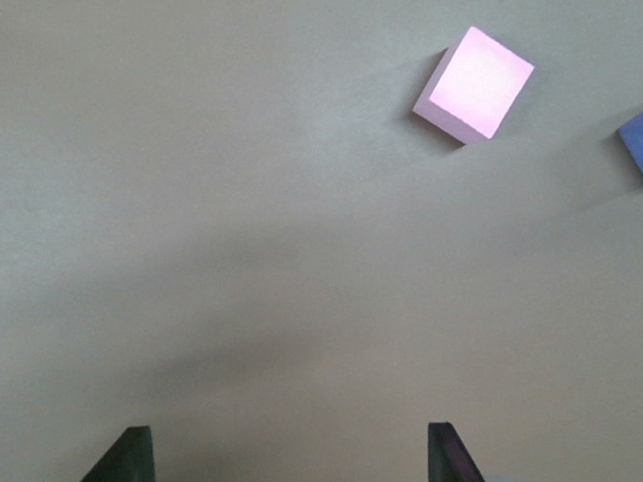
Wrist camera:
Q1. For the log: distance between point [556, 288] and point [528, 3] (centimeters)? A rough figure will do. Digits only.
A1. 26

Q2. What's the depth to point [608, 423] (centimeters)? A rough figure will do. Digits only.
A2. 47

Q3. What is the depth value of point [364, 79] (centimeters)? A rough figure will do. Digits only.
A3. 42

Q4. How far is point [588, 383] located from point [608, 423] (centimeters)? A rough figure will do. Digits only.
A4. 5

